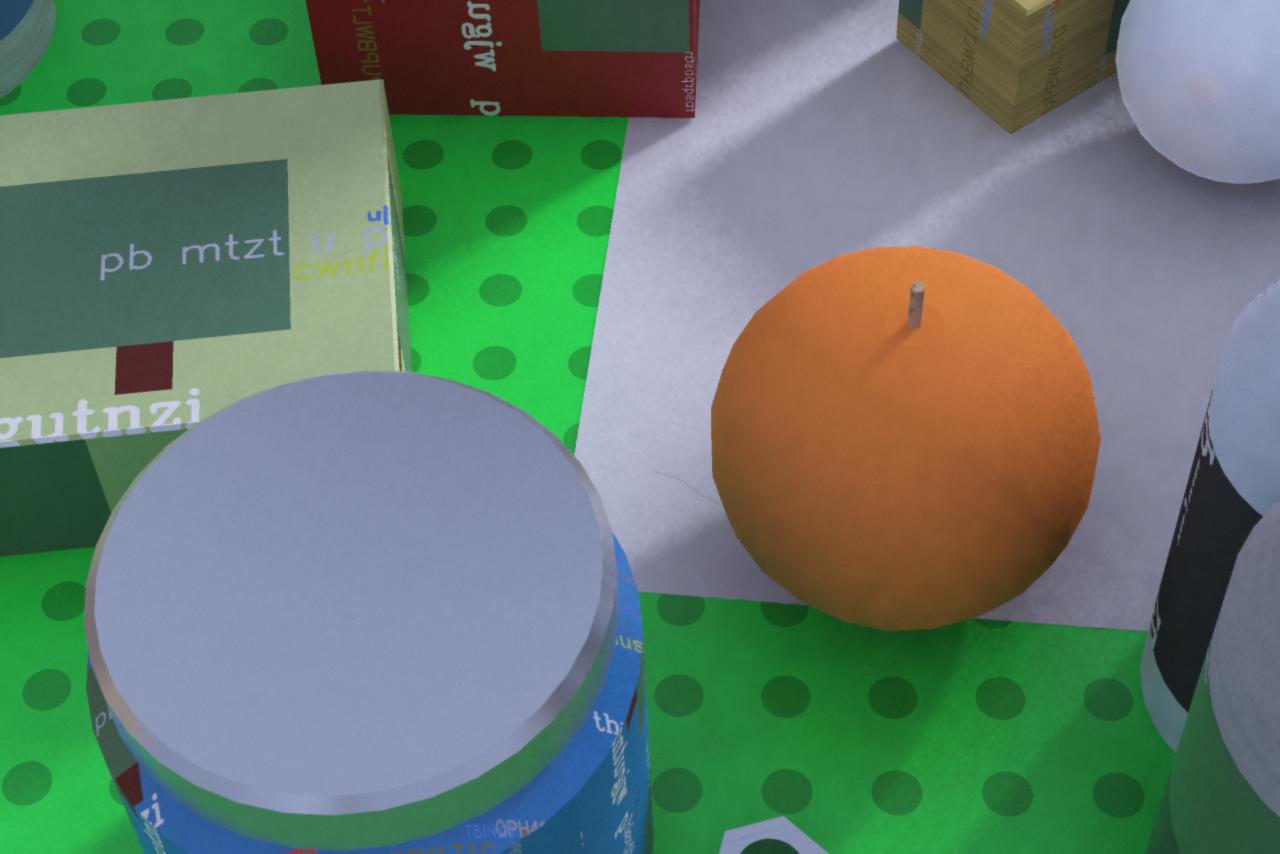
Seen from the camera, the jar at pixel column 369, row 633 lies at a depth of 352 mm.
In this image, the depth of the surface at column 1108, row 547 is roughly 473 mm.
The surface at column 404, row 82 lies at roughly 544 mm from the camera.
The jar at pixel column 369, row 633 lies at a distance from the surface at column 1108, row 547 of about 181 mm.
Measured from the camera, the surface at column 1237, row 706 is 330 mm away.
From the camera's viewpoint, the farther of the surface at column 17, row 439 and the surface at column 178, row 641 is the surface at column 17, row 439.
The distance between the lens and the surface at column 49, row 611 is 471 mm.
